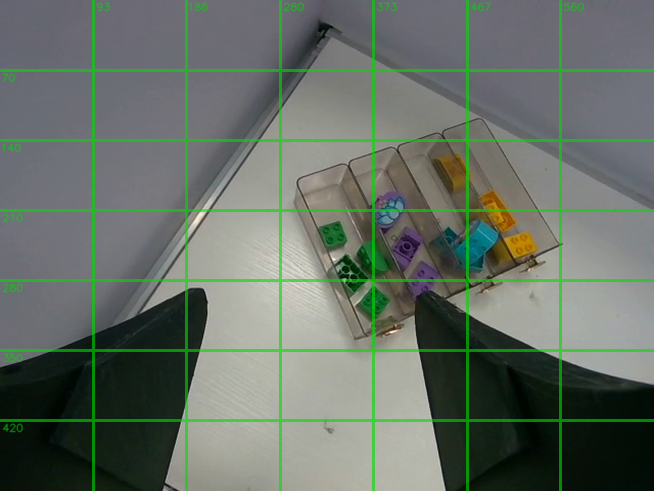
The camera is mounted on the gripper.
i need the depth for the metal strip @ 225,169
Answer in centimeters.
59.6
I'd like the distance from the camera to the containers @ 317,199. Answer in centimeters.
59.0
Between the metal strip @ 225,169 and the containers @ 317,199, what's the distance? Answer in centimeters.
14.5
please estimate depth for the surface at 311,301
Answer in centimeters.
54.8
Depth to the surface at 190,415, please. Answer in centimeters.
48.5
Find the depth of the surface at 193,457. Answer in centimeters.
47.1
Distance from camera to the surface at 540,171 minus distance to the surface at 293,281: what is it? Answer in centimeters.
11.3
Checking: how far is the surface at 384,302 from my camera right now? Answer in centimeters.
53.2
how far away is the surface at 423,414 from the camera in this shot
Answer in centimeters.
52.1
